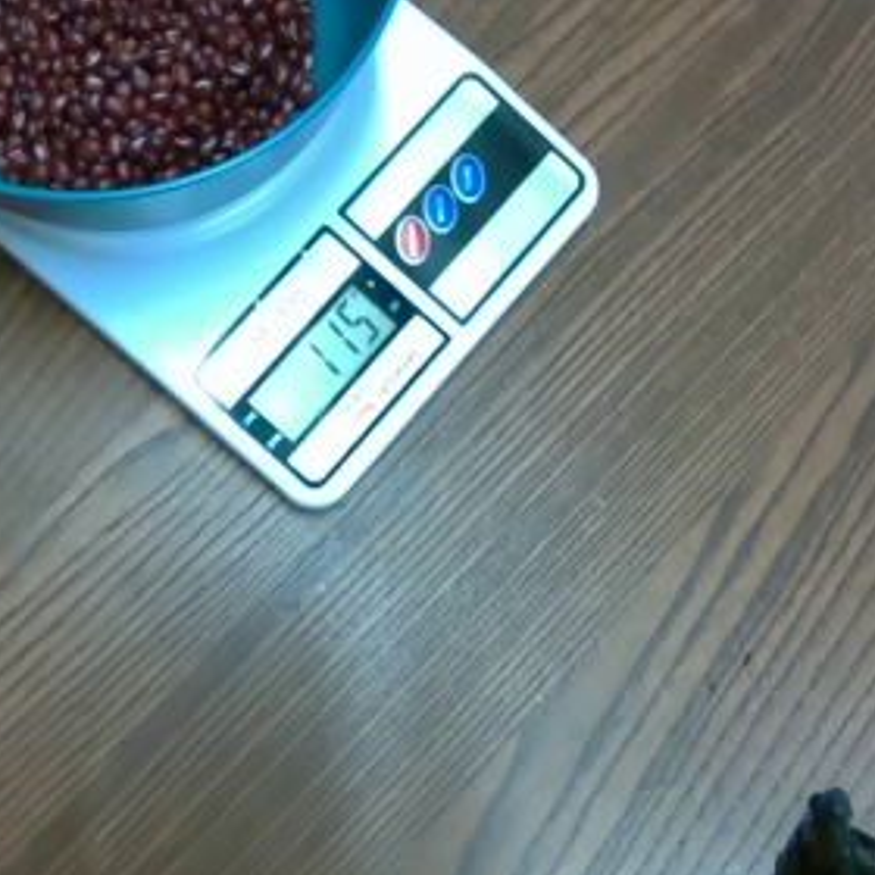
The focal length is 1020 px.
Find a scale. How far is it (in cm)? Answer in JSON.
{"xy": [304, 304], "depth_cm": 32.7}
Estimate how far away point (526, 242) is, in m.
0.338
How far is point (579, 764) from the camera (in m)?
0.332
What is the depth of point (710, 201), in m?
0.358
